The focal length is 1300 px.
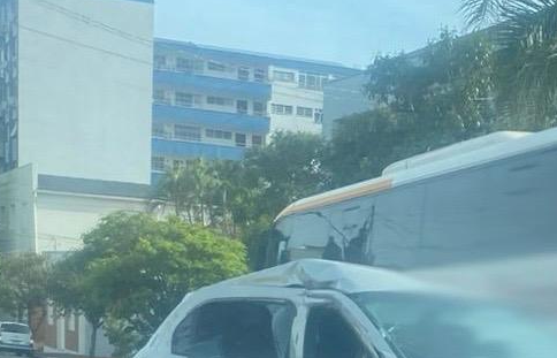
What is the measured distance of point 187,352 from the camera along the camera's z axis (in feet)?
29.1

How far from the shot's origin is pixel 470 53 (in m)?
22.2

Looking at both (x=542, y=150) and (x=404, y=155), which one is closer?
(x=542, y=150)

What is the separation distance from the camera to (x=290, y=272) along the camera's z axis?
329 inches

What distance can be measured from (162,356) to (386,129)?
21098mm

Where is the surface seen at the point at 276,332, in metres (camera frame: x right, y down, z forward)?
(-0.01, 0.95, 8.06)

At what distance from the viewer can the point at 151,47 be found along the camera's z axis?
73.9 metres

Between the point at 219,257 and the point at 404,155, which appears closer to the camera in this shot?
the point at 404,155

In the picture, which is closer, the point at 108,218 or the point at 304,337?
the point at 304,337

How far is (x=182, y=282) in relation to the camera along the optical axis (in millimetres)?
36282

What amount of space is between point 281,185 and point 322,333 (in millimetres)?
29753

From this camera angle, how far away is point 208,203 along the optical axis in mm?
47279

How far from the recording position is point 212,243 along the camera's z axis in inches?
1463

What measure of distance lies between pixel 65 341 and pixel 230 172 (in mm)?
19867

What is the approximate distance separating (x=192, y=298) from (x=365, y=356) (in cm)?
213

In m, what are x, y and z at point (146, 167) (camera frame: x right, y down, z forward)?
(-7.29, -0.63, 73.17)

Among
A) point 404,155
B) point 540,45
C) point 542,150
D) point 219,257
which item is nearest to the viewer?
point 542,150

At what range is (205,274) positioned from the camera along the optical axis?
36.3 meters

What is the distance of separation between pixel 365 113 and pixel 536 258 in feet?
60.5

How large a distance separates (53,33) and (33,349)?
22.1 meters

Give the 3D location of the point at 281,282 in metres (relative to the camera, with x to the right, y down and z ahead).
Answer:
(0.02, 0.66, 8.32)

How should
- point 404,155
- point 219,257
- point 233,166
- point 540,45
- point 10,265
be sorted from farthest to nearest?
point 10,265, point 233,166, point 219,257, point 404,155, point 540,45

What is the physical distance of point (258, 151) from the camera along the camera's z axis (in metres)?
38.3
